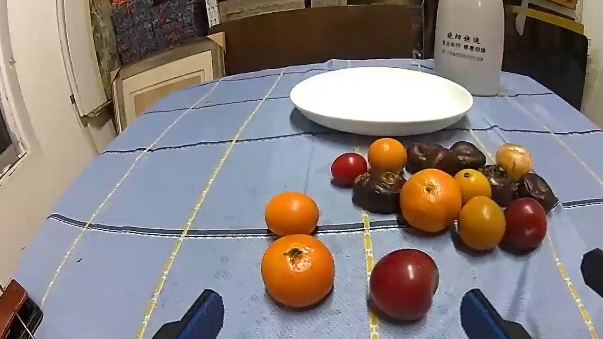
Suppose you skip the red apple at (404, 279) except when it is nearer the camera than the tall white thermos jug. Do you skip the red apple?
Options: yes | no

no

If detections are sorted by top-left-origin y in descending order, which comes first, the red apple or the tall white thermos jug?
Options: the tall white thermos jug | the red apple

the red apple

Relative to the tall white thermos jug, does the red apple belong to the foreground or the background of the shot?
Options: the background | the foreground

the foreground

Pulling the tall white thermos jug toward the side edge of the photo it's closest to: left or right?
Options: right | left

right

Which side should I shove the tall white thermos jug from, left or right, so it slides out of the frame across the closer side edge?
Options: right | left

left

